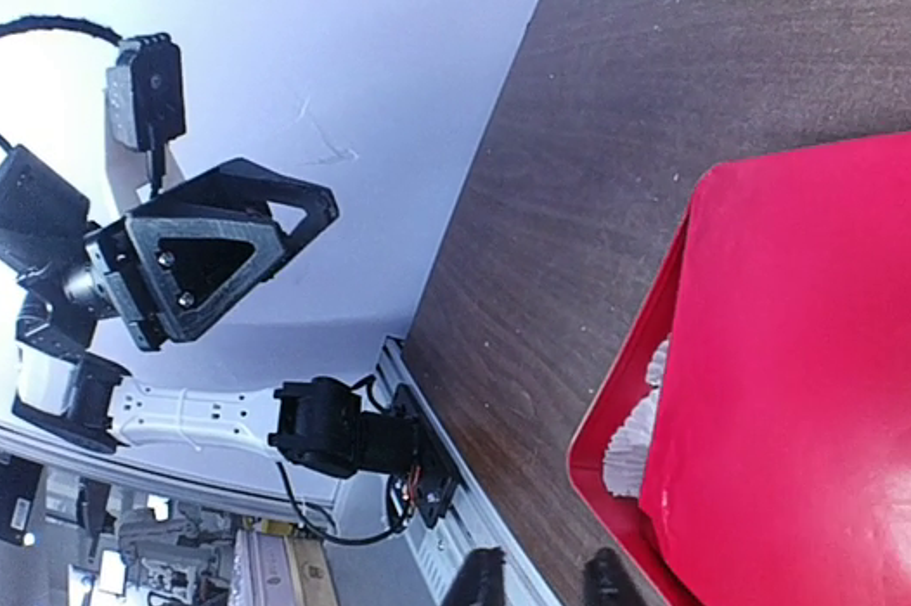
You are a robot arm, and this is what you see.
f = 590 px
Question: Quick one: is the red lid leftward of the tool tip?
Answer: No.

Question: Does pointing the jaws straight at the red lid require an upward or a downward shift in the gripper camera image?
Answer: Up.

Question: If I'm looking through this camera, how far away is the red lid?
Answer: ~6.2 inches.

